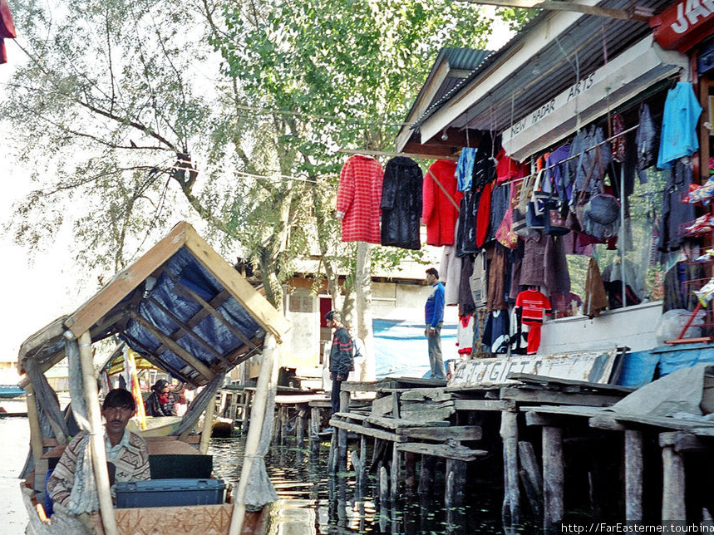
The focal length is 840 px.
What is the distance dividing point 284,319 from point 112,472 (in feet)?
6.36

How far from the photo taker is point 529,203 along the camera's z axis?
31.7 feet

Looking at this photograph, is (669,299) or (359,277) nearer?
(669,299)

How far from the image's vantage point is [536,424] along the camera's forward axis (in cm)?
788

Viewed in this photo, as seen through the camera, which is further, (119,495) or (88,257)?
(88,257)

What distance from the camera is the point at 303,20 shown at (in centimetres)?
1882

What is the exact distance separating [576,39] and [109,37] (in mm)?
15441

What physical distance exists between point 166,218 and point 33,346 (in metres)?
14.7

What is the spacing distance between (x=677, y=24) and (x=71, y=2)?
17.5 metres

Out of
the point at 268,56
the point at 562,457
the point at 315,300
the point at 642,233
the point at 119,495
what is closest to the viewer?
the point at 119,495

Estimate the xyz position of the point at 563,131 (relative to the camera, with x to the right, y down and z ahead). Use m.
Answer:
(2.42, -1.59, 9.90)

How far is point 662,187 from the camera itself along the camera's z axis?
9210mm

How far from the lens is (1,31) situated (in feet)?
17.6

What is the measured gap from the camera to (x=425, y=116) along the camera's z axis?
479 inches

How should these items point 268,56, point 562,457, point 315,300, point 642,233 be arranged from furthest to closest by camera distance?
1. point 315,300
2. point 268,56
3. point 642,233
4. point 562,457

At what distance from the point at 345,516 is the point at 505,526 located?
7.51 feet

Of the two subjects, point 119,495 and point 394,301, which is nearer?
point 119,495

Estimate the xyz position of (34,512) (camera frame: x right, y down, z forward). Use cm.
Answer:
(-277, 210, 728)

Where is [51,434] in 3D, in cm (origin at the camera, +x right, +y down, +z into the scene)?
(-307, 168, 852)

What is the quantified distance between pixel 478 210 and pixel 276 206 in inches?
387

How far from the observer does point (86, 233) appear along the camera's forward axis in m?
20.9

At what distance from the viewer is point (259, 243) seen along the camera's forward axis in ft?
67.8

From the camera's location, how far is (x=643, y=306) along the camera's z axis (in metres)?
8.85
